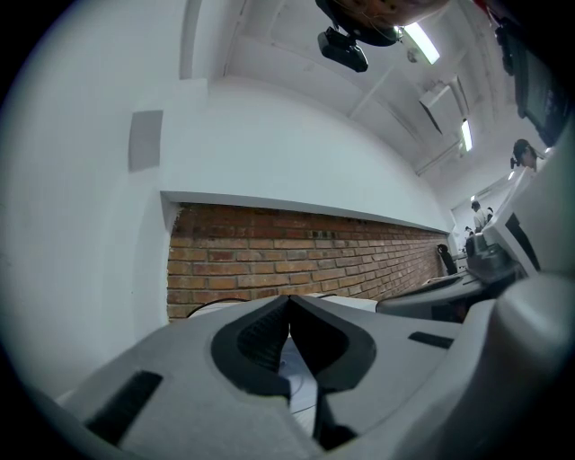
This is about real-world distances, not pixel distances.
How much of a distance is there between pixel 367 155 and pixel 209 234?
158.0cm

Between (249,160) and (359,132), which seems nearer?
(249,160)

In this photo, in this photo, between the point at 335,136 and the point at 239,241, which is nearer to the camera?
the point at 239,241

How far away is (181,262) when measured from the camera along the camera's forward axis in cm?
48.1

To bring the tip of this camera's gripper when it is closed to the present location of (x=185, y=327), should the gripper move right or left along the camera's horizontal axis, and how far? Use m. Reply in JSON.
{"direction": "left", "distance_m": 0.064}

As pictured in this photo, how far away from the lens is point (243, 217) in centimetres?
65.7

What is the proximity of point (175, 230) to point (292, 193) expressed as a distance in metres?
0.570

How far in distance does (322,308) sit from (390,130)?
3171 millimetres

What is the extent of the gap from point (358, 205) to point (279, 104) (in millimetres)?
1107

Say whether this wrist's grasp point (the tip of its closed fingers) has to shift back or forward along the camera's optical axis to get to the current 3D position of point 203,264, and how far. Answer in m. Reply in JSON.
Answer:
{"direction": "forward", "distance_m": 0.407}

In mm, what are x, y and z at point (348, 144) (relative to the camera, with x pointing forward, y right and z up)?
(1112, 573, 825)

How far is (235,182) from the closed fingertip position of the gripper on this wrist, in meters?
0.547

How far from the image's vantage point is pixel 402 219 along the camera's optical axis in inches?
41.21

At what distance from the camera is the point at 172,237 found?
496 millimetres

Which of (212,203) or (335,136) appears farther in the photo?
(335,136)

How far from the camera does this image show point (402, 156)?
92.56 inches

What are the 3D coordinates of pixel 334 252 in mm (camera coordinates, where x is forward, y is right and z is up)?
(794, 282, -134)

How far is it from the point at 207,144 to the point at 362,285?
120.2cm

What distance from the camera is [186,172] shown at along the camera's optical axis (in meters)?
0.465

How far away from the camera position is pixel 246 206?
0.620 meters

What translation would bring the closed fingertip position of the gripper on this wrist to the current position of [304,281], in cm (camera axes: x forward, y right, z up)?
(54.9, 7.2, -20.8)

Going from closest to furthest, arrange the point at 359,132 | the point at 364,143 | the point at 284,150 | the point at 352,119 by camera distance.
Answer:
the point at 284,150, the point at 364,143, the point at 359,132, the point at 352,119

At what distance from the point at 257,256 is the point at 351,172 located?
34.76 inches

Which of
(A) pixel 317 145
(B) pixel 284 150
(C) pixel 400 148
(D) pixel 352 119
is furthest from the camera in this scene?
(C) pixel 400 148

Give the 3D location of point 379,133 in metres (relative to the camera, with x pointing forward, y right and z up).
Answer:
(1.902, 1.678, 1.783)

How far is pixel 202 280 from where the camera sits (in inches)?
19.41

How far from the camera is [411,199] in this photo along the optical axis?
4.546 feet
